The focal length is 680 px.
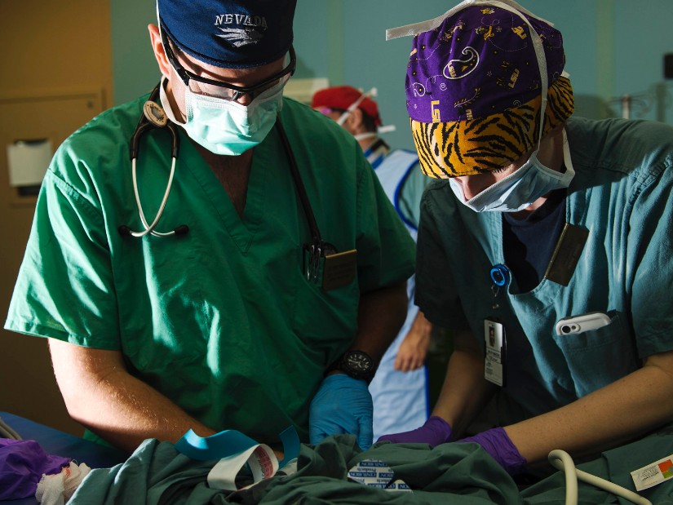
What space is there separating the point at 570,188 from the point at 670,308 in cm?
28

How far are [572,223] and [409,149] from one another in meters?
2.36

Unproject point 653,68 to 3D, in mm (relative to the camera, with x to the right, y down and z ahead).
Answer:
(1482, -860, 3131)

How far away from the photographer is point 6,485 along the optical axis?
101 cm

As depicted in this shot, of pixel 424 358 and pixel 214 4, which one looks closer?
pixel 214 4

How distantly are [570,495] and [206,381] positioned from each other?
0.65 meters

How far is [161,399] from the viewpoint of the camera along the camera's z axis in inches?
47.1

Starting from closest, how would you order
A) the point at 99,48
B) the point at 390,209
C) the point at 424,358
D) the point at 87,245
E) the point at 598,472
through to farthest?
1. the point at 598,472
2. the point at 87,245
3. the point at 390,209
4. the point at 424,358
5. the point at 99,48

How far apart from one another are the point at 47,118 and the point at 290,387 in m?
3.27

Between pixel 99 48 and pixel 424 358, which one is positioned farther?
pixel 99 48

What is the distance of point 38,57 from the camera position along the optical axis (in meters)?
3.98

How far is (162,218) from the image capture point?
4.08 feet

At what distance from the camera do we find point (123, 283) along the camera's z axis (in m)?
1.21

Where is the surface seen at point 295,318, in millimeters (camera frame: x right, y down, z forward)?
(-79, 128, 1331)

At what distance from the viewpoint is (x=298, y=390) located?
1.32 meters

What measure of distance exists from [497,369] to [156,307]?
0.65 m

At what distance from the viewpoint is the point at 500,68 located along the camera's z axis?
1.07 metres

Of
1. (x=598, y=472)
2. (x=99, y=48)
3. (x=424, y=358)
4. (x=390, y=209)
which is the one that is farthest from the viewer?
(x=99, y=48)

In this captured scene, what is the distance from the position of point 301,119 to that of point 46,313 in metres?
0.64

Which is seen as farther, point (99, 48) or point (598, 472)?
point (99, 48)

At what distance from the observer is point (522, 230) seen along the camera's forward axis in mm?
1303

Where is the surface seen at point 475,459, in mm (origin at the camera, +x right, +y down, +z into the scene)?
(189, 282, 921)

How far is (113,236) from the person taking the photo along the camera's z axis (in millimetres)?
1197
